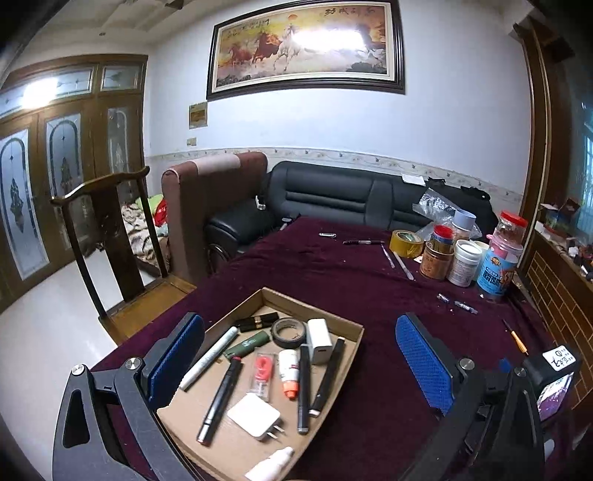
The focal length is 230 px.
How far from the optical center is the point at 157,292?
811 millimetres

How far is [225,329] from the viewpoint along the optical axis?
1.127 feet

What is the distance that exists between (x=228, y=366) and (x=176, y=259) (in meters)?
1.35

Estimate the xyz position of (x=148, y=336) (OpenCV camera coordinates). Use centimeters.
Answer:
(-26.0, 15.1, 31.1)

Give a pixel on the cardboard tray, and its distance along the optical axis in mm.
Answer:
(356,329), 342 mm

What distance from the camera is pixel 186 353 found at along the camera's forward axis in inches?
3.36

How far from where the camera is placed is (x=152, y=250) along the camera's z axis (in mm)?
1436

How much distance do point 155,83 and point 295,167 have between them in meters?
2.53

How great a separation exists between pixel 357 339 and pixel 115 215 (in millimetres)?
896

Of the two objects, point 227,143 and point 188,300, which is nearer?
point 188,300

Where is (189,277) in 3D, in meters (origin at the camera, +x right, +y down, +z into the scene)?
(-0.742, 0.188, 1.431)

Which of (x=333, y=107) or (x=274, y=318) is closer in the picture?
(x=274, y=318)

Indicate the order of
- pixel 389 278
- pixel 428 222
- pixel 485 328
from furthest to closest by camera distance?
pixel 428 222 > pixel 389 278 > pixel 485 328

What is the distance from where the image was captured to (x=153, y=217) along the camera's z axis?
5.619 ft

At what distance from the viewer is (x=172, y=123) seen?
2.15m

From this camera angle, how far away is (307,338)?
1.106 ft

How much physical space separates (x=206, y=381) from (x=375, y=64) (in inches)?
78.72

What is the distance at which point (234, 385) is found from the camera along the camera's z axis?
0.874 ft
